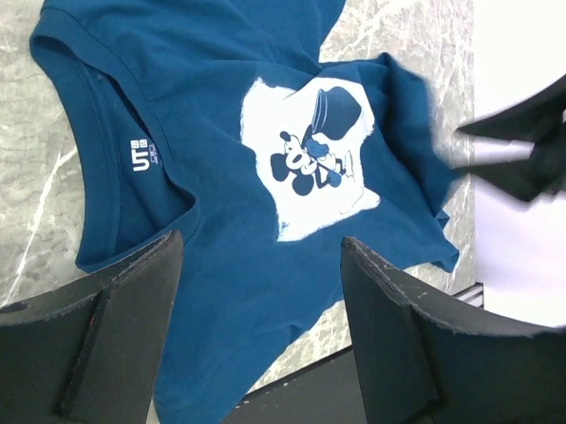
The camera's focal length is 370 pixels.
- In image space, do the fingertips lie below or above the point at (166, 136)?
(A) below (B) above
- A
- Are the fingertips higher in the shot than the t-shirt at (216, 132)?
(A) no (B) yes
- A
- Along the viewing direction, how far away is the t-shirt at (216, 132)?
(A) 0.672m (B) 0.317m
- B
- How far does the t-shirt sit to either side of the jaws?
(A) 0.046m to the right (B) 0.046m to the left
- B
